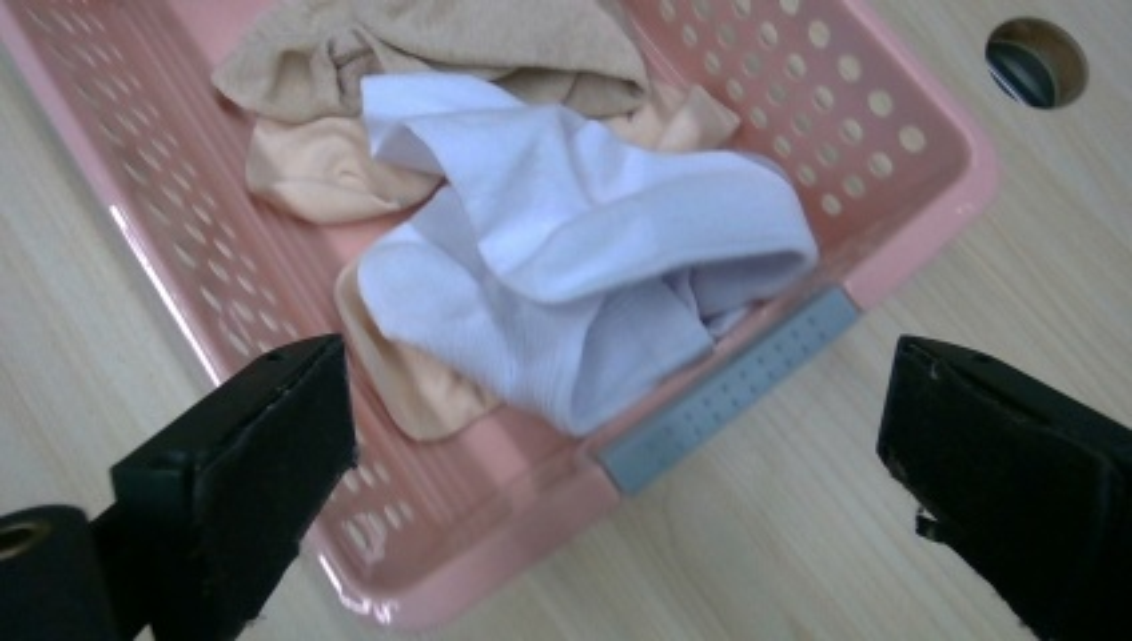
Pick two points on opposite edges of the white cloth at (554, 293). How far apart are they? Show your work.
True span ≈ 10.7 cm
Endpoints: (522, 408), (602, 127)
Span in pixels = √((602 - 522)² + (408 - 127)²) = 292 px
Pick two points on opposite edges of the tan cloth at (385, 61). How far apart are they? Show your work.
True span ≈ 16.8 cm
Endpoints: (225, 61), (642, 61)
Span in pixels = 642 - 225 = 417 px
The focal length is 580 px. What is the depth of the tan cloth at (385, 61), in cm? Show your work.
Depth = focal length × true span / span in pixels = 580 × 16.8 / 417 = 23.4 cm
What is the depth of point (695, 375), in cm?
16.3
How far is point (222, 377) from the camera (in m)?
0.137
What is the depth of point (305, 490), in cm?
7.7
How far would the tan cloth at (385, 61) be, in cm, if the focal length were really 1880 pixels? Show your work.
Depth = focal length × true span / span in pixels = 1880 × 16.8 / 417 = 75.7 cm
